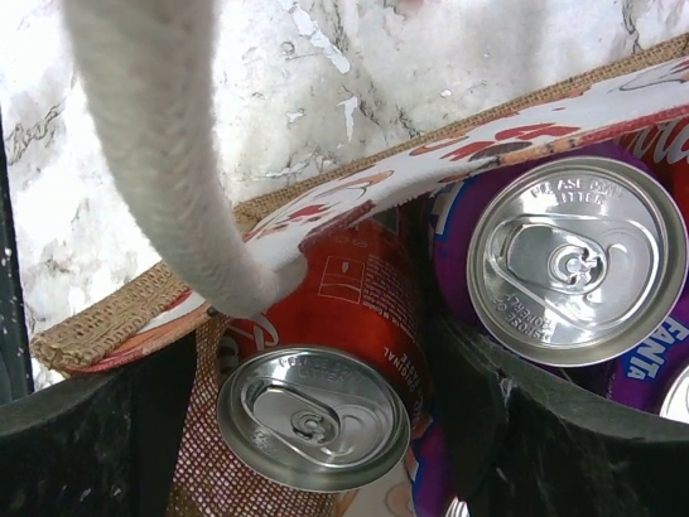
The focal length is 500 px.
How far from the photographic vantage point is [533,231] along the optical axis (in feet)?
0.407

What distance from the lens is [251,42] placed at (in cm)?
22.8

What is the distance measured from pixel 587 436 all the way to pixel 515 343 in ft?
0.228

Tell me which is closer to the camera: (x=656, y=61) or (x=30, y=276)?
(x=656, y=61)

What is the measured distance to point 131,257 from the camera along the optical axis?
255 millimetres

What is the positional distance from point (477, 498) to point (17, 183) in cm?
26.1

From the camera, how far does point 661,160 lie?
13.4 cm

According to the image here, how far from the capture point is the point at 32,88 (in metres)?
0.240

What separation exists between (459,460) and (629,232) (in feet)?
0.227

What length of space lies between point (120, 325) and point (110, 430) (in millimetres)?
23

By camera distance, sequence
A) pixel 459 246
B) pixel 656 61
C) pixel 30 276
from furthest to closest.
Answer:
pixel 30 276 → pixel 656 61 → pixel 459 246

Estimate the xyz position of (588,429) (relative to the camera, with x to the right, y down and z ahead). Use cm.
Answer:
(3.2, 2.2, 6.5)

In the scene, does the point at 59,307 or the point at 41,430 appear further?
the point at 59,307

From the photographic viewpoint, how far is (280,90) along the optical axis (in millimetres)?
232

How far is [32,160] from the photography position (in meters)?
0.248

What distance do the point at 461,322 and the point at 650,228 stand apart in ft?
0.168

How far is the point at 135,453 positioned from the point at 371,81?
184mm

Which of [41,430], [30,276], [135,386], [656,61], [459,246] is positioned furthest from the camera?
[30,276]

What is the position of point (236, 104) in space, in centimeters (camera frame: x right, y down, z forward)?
(-5.1, -7.3, 23.5)

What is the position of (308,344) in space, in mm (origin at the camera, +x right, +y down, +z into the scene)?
(-9, 21, 118)

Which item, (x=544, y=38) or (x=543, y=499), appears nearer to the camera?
(x=543, y=499)

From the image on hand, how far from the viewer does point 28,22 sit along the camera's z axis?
233 mm

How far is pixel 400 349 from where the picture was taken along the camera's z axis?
127mm
